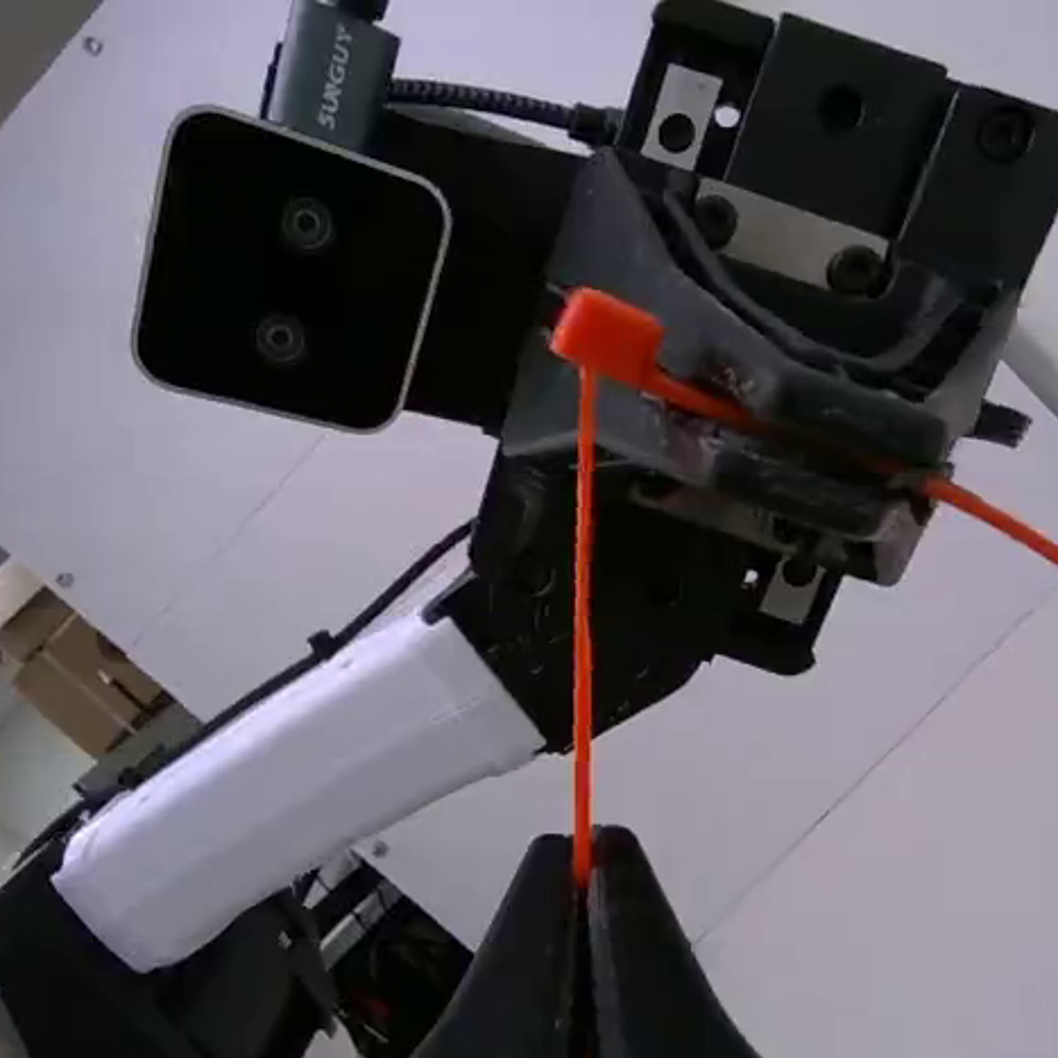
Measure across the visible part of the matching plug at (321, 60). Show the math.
True size ≈ 1.7 cm
Opposite edges: (280, 47), (390, 82)
Size in pixels = √((390 − 280)² + (82 − 47)²) = 115 px
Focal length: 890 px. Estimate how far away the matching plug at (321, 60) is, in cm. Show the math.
Depth = focal length × true size ÷ size in pixels = 890 × 1.7 ÷ 115 = 13.2 cm
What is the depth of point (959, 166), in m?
0.126
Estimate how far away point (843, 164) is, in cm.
13.3
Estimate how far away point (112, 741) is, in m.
2.869
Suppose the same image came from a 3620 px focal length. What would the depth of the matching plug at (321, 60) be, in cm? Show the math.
Depth = focal length × true size ÷ size in pixels = 3620 × 1.7 ÷ 115 = 53.5 cm
